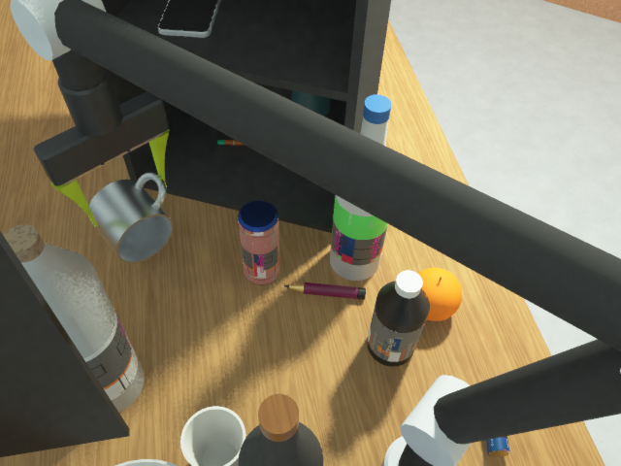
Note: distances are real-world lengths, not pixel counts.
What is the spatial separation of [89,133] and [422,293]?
42.2 cm

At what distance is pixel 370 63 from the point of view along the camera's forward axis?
733 mm

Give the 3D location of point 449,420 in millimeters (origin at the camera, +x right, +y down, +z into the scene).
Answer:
(119, 160, 494)

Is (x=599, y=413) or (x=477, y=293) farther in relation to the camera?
(x=477, y=293)

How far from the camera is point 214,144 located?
100.3 cm

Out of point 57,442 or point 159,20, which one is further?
point 159,20

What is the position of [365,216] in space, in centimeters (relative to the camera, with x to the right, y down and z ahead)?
(7.0, -2.2, 73.4)

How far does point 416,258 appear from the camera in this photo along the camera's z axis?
0.881 m

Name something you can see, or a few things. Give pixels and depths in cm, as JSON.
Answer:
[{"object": "marker", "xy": [329, 290], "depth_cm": 82.4}, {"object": "can", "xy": [259, 242], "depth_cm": 75.8}]

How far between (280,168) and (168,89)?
0.523m

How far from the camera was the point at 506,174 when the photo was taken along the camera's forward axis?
187.9 cm

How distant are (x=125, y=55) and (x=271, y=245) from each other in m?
0.355

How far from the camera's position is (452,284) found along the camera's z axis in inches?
30.58

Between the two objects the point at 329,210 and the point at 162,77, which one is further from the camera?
the point at 329,210

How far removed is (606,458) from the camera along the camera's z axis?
133.4 cm

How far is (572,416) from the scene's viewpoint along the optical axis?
14.58 inches

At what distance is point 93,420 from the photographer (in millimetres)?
581

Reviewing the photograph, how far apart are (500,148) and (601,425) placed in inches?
37.09
